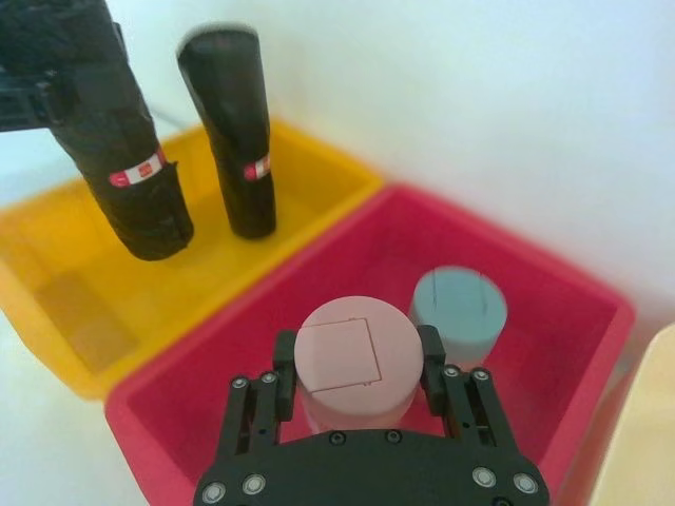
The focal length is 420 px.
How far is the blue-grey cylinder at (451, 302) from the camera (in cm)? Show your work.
Real span: about 5.0 cm
Edge pixels: (424, 275), (493, 343)
Apparent span = sqrt((493 - 424)^2 + (343 - 275)^2) = 97 px
Depth = focal length * real span / apparent span = 420 * 5.0 / 97 = 21.6 cm
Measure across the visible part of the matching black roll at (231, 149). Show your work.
Real span: about 15.9 cm
Edge pixels: (215, 27), (243, 238)
Apparent span = sqrt((243 - 215)^2 + (238 - 27)^2) = 213 px
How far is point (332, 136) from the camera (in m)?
0.353
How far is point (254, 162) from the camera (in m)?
0.305
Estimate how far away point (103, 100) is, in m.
0.193
